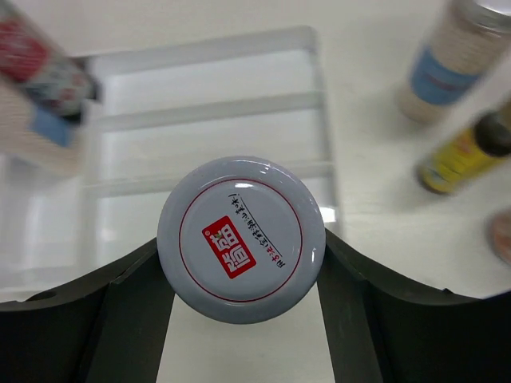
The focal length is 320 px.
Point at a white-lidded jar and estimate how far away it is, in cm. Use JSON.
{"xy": [471, 37], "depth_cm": 21.6}
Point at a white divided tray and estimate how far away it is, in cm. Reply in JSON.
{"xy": [181, 107], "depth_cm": 37.4}
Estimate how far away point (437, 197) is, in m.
0.314
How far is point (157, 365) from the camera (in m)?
0.112
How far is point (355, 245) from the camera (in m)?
0.314
